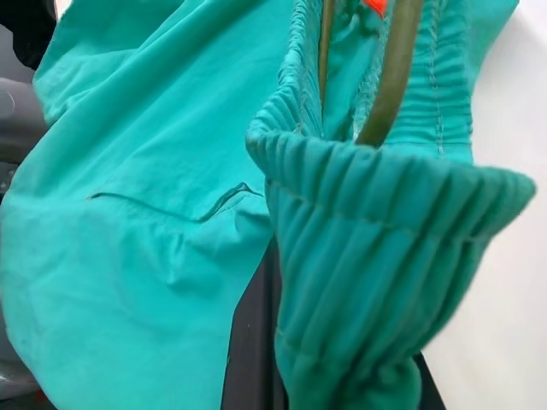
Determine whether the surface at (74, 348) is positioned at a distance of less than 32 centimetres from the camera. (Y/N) Y
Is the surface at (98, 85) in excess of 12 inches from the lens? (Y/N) N
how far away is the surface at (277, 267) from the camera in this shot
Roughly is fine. The surface at (277, 267) sits about 7 centimetres away.
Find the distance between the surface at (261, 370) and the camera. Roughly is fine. Roughly 6 centimetres from the viewpoint.
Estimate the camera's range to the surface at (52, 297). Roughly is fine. 15 centimetres.
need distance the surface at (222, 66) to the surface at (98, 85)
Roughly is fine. Best guess: 7 centimetres.
